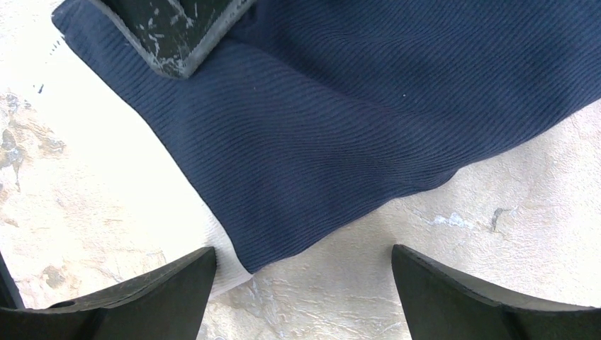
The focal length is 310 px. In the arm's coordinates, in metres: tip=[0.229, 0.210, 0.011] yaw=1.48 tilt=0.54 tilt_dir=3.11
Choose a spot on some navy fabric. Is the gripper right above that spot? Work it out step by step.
Navy fabric: pixel (349, 97)
Spot straight below the gripper: (301, 248)
Gap right in the picture ≈ 0.021 m
Gap up in the picture ≈ 0.070 m
Picture right, in the arm's axes = (cos(yaw), sin(yaw)) = (cos(1.48), sin(1.48)) = (0.091, 0.996)
Picture up, in the arm's axes = (-sin(yaw), cos(yaw)) = (-0.996, 0.091)
Move = gap right · picture right + gap up · picture up = 0.021 · (0.091, 0.996) + 0.070 · (-0.996, 0.091) = (-0.068, 0.027) m
Target = tip + move = (0.229, 0.210) + (-0.068, 0.027) = (0.161, 0.237) m
Distance to move = √((-0.068)² + 0.027²) = 0.073 m
Lined up (within 0.02 m)? 0.073 ≥ 0.02, so no
